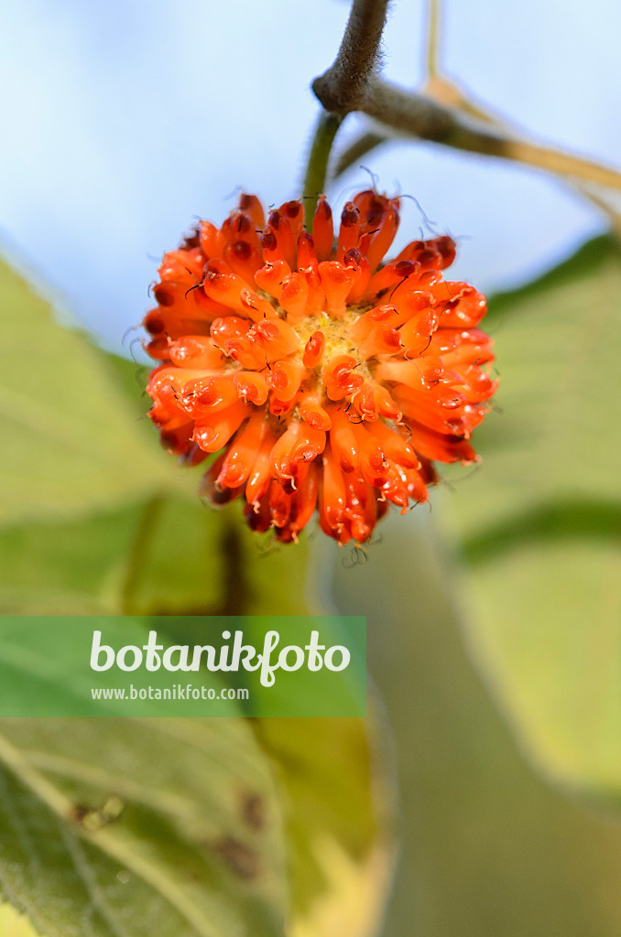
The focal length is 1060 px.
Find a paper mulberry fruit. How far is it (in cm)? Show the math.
Location: (316, 364)
Endpoints: (158, 272), (473, 452)
Size in pixels = √((473 - 158)² + (452 - 272)²) = 363 px
Physical size ≈ 2.9 cm
Depth = focal length × physical size / size in pixels = 1060 × 2.9 / 363 = 8.5 cm
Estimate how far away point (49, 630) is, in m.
0.096
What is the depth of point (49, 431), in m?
0.115
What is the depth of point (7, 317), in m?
0.114
